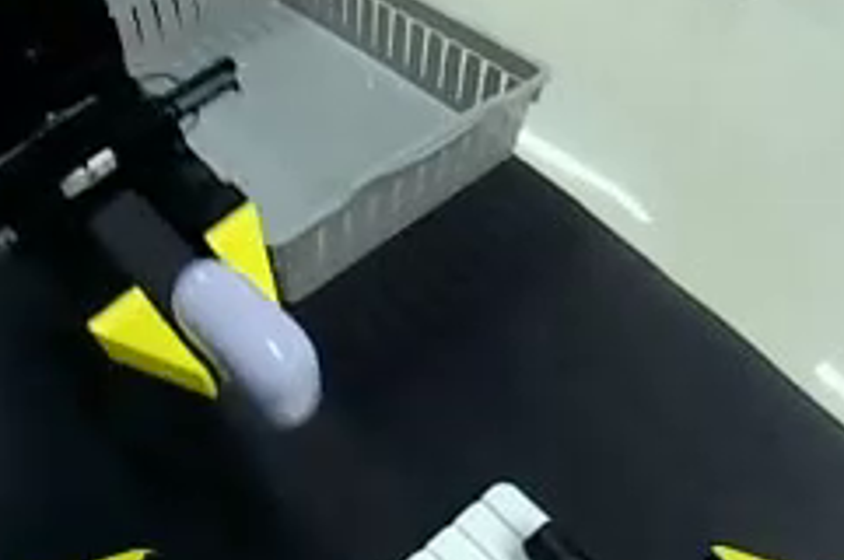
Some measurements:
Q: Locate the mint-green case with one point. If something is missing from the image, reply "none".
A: none
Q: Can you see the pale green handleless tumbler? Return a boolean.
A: False
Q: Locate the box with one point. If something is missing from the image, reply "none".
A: x=323, y=117
